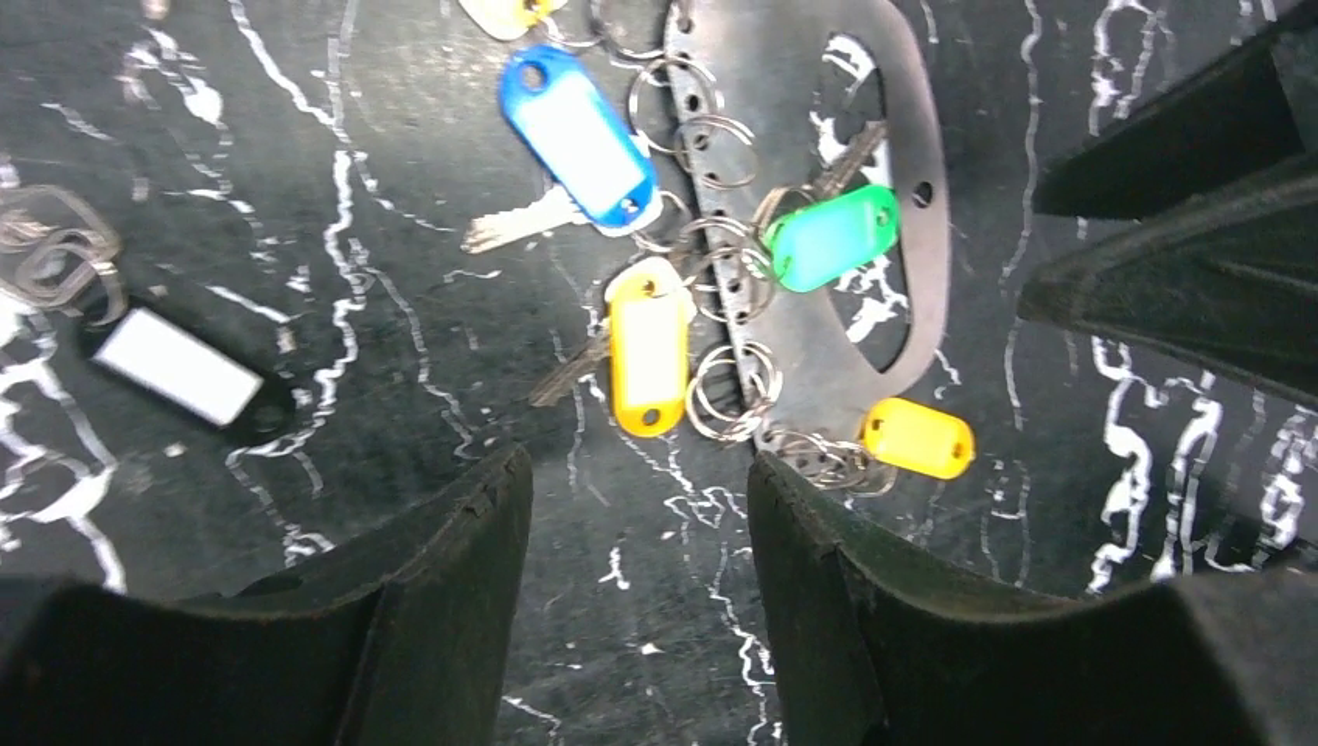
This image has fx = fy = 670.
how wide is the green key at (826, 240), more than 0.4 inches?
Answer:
yes
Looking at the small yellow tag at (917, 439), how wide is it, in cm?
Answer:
2.2 centimetres, roughly.
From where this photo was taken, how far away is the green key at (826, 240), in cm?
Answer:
It's about 19.3 centimetres away.
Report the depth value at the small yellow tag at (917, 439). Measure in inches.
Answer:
Roughly 9.0 inches from the viewpoint.
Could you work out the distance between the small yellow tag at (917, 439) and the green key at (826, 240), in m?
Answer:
Best guess: 0.082 metres.
